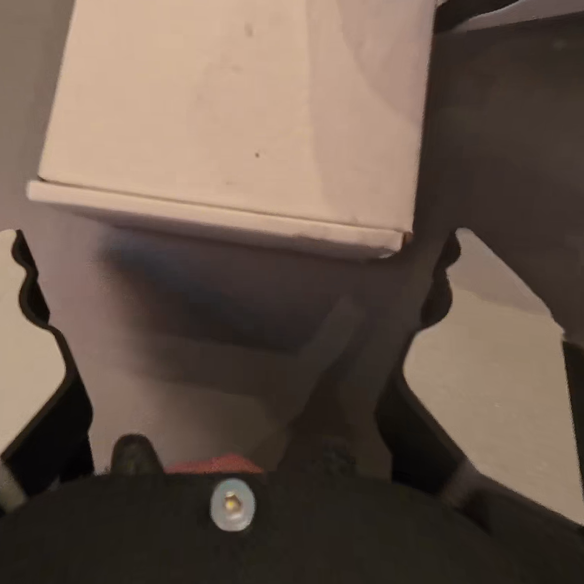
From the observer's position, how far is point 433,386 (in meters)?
0.076

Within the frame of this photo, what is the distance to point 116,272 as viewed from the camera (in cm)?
14.8

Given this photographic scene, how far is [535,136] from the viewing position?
0.525ft

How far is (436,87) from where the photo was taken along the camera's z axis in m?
0.157

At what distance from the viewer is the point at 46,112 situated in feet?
0.471

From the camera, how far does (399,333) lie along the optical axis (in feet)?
0.517

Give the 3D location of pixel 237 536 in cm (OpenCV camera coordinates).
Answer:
(-0.7, 2.9, 5.1)

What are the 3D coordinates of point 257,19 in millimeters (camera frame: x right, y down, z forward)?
(-10, -77, 97)

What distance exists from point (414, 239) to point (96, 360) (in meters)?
0.137

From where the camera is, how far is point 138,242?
0.149 m

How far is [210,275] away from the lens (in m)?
0.152

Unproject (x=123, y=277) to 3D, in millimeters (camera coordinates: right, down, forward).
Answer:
(-70, -7, 149)

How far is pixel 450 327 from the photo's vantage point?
0.087m
